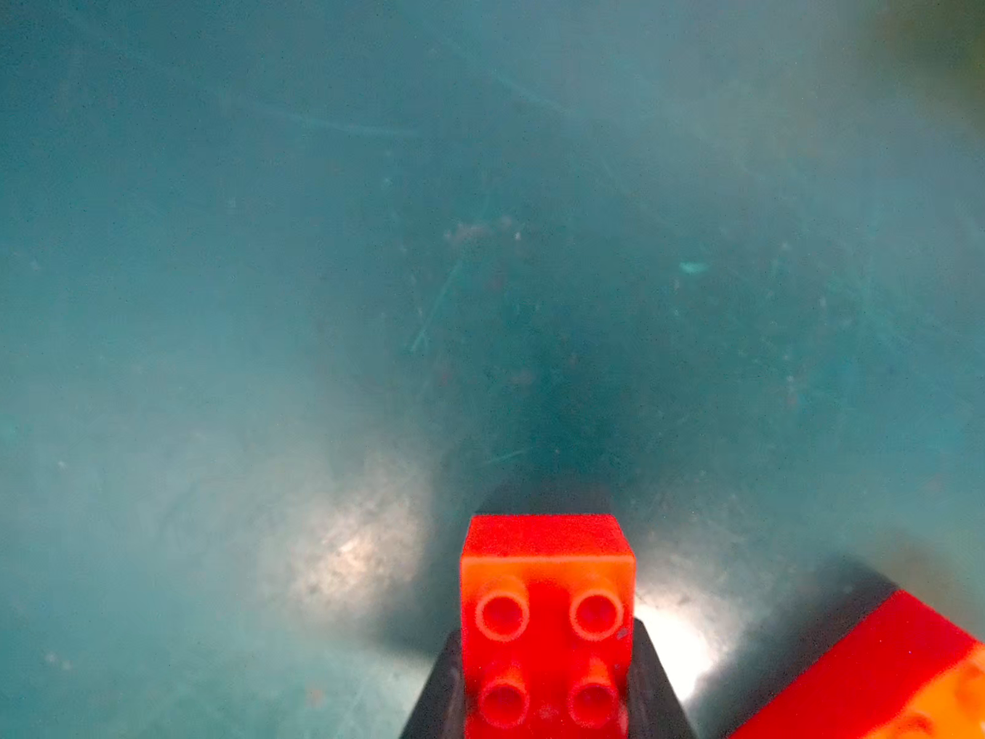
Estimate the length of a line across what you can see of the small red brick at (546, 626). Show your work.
Real size: about 3.2 cm
Endpoints: (462, 626), (633, 626)
Size in the image = 633 - 462 = 171 px
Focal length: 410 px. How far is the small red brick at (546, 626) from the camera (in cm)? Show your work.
Distance from the camera = focal length * real size / size in the image = 410 * 3.2 / 171 = 7.7 cm
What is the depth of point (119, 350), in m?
0.090
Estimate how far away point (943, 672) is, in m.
0.083
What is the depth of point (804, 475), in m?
0.095
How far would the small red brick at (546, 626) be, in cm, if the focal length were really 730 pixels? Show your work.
Distance from the camera = focal length * real size / size in the image = 730 * 3.2 / 171 = 13.7 cm
